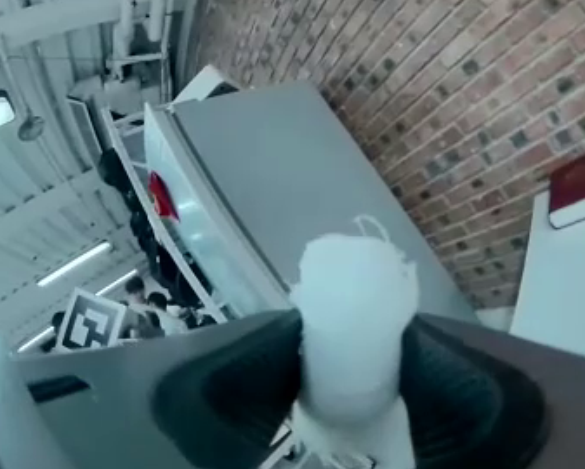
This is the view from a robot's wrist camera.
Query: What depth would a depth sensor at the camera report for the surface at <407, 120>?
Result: Approx. 28.2 in.
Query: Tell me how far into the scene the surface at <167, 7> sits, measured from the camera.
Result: Approx. 44.7 in.
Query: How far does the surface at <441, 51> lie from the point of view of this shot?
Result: Approx. 20.2 in.
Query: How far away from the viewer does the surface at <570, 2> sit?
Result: Approx. 8.3 in.
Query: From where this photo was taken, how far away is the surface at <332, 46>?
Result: Approx. 30.1 in.
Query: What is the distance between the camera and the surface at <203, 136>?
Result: Approx. 24.7 in.
